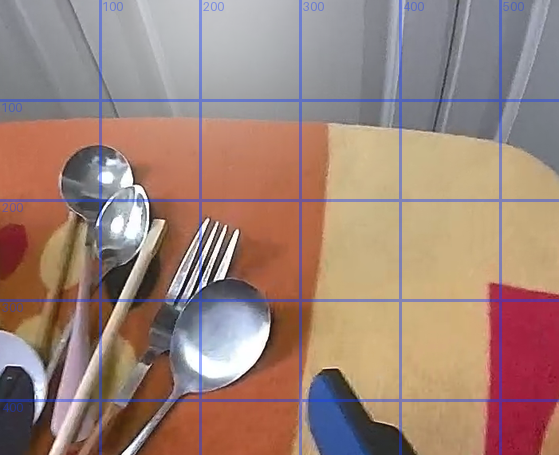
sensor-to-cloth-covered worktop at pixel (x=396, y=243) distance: 9.3 inches
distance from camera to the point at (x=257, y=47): 21.8 inches
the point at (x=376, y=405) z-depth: 7.7 inches
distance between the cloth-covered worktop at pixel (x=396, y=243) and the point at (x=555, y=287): 3.5 inches
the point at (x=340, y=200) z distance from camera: 9.9 inches
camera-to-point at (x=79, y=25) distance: 21.4 inches
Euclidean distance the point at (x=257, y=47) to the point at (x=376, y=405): 18.1 inches
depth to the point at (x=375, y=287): 8.8 inches
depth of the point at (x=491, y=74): 21.0 inches
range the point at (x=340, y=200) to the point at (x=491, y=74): 15.7 inches
